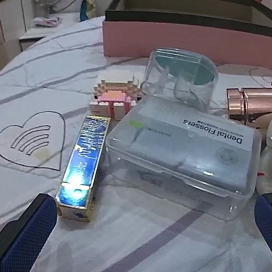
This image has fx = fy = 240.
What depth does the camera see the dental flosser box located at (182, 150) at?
13.0 cm
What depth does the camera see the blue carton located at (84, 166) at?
13.8 cm
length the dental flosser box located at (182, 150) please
8.7 cm
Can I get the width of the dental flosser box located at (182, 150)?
5.9 cm
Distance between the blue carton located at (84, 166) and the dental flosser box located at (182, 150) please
5.9 cm
